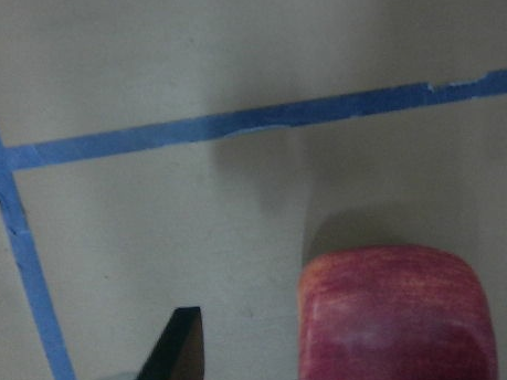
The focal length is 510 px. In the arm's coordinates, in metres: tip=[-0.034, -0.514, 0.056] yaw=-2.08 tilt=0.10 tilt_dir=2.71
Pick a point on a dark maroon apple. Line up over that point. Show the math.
Dark maroon apple: at (394, 317)
Going straight down, the gripper lands at: (354, 310)
Gap right in the picture ~ 0.013 m
Gap up in the picture ~ -0.001 m
Picture right, in the arm's axes = (cos(yaw), sin(yaw)) = (cos(-2.08), sin(-2.08)) = (-0.487, -0.873)
Picture up, in the arm's axes = (-sin(yaw), cos(yaw)) = (0.873, -0.487)
Move = gap right * picture right + gap up * picture up = 0.013 * (-0.487, -0.873) + (-0.001) * (0.873, -0.487) = (-0.007, -0.011) m
Target = tip + move = (-0.034, -0.514) + (-0.007, -0.011) = (-0.041, -0.525) m
Length of the move = sqrt((-0.007)**2 + (-0.011)**2) = 0.013 m
Lined up to begin with (within 0.02 m)? 0.013 < 0.02, so yes
